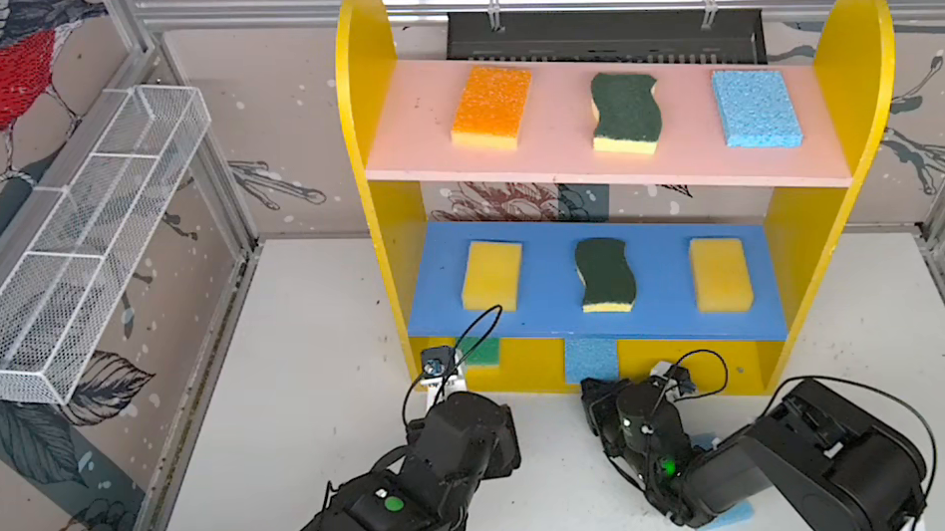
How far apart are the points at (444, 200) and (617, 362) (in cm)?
42.6
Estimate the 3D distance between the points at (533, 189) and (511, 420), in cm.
55.3
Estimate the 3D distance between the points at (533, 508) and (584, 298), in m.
0.276
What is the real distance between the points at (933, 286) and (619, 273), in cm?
55.8
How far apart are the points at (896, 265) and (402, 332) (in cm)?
81.4
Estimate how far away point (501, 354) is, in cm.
105.4
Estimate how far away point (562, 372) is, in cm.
103.1
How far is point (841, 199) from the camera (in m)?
0.746
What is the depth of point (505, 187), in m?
1.218
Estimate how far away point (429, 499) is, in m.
0.617
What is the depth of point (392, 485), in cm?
62.7
